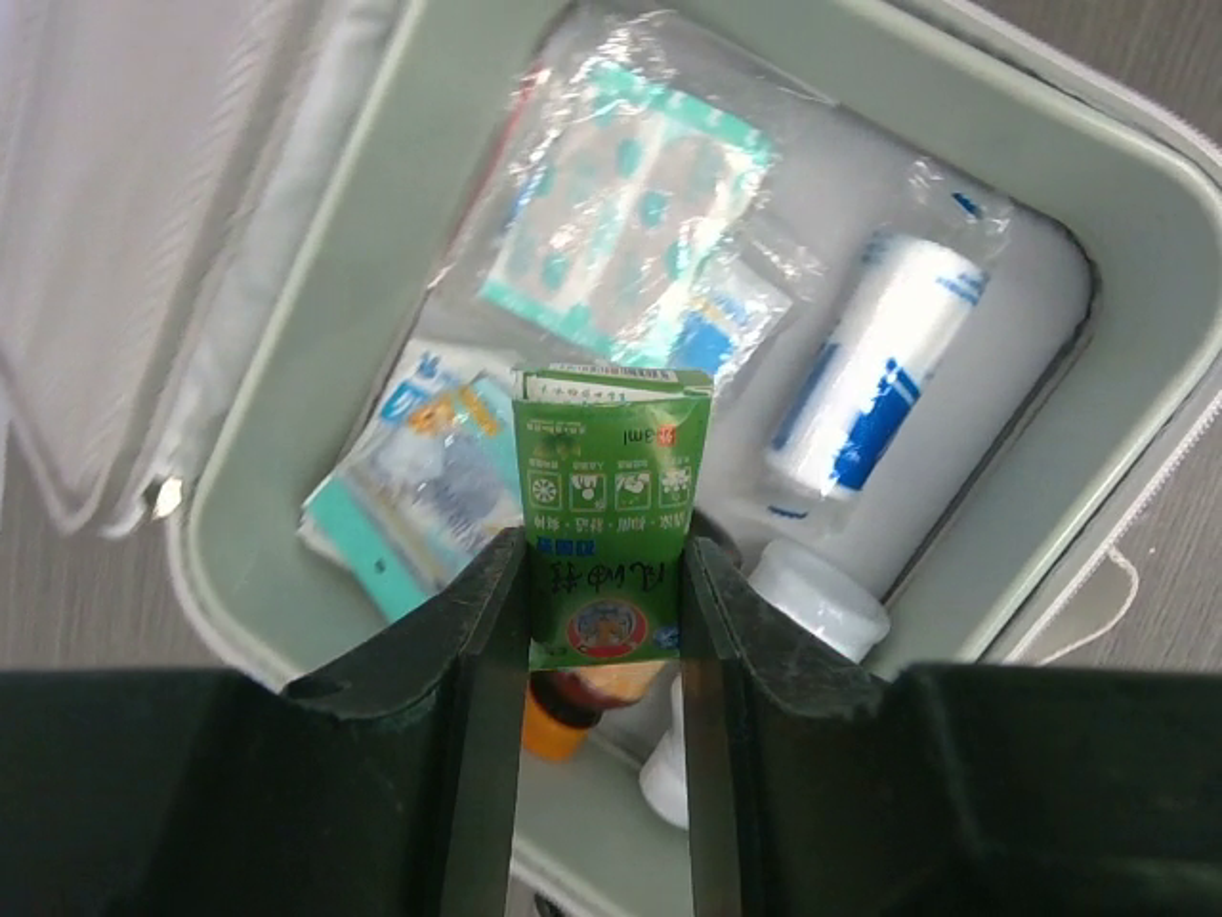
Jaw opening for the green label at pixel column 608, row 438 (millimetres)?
Approx. 29 millimetres
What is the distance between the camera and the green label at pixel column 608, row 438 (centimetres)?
Approx. 12.4 centimetres
